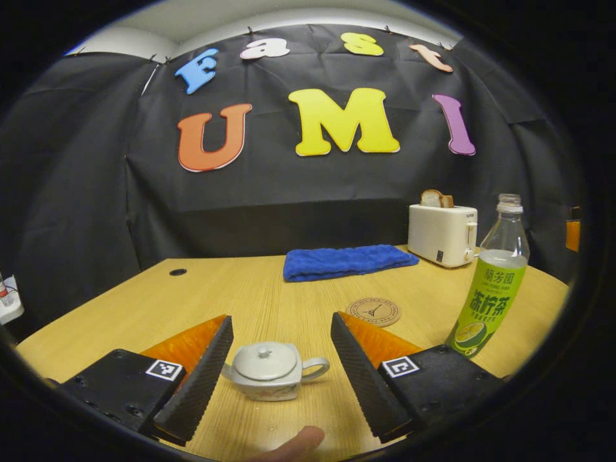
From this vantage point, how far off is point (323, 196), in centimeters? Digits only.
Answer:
58.9
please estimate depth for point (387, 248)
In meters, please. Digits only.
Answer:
0.509
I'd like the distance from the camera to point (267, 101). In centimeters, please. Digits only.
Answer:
58.3
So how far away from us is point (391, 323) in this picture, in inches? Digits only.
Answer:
9.6
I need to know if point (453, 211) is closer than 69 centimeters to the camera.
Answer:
Yes.
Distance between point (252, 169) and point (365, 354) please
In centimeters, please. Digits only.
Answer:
62.2
